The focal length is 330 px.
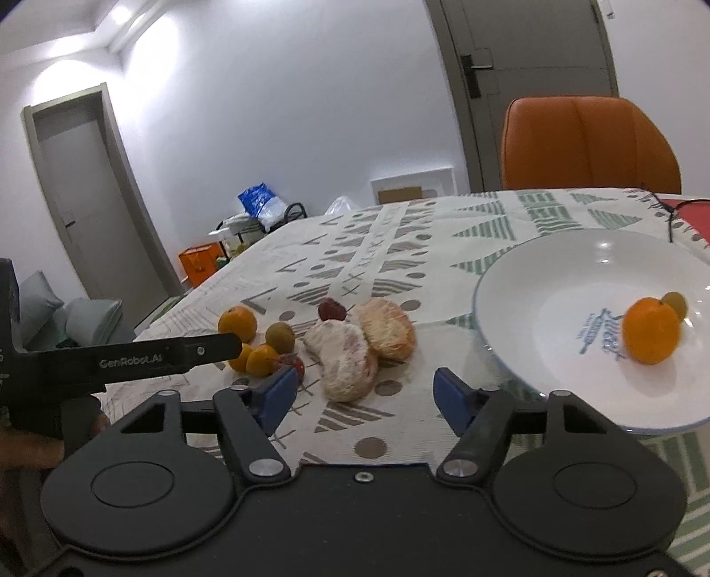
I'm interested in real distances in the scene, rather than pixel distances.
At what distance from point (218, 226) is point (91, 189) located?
116.6 centimetres

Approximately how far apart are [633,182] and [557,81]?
99.6cm

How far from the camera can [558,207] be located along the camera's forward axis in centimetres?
36.8

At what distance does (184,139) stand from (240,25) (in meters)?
0.919

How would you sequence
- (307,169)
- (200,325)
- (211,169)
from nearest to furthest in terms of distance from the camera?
(200,325)
(307,169)
(211,169)

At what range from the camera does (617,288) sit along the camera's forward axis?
0.208 meters

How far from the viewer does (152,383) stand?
27.3 centimetres

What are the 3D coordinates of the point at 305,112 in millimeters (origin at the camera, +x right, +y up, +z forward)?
(-331, 1010, 1630)

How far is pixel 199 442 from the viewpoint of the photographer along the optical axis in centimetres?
18.2

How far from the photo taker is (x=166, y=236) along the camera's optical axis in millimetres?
2392

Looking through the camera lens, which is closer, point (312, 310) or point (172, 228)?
point (312, 310)

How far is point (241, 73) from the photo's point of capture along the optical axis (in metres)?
1.568

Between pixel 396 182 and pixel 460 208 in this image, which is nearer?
pixel 460 208

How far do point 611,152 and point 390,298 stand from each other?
69.4 centimetres

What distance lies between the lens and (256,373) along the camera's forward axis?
24.8 cm

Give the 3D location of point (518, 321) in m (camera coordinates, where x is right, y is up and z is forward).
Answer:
(0.104, -0.019, 0.206)

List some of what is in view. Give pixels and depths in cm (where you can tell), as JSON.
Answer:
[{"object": "small green fruit", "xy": [676, 303]}, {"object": "pomelo segments", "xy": [351, 355], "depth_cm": 22.3}, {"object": "white plate", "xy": [555, 284], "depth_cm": 23.0}]

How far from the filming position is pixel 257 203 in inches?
73.26
